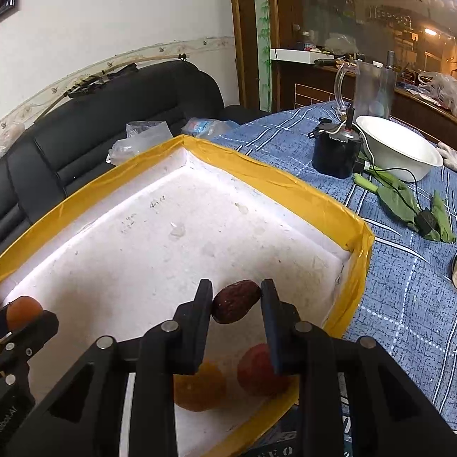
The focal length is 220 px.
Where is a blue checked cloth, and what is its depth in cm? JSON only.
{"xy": [412, 308], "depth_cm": 12.8}
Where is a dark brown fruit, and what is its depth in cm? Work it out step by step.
Position in the image: (236, 298)
Opposite edges: (215, 320), (253, 281)
Apparent size = √((253 - 215)² + (320 - 281)²) = 54 px
Actual size ≈ 3.0 cm
Depth = focal length × actual size / apparent size = 220 × 3.0 / 54 = 12.2 cm
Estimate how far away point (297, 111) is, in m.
0.373
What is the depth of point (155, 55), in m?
0.801
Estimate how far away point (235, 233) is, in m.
0.186
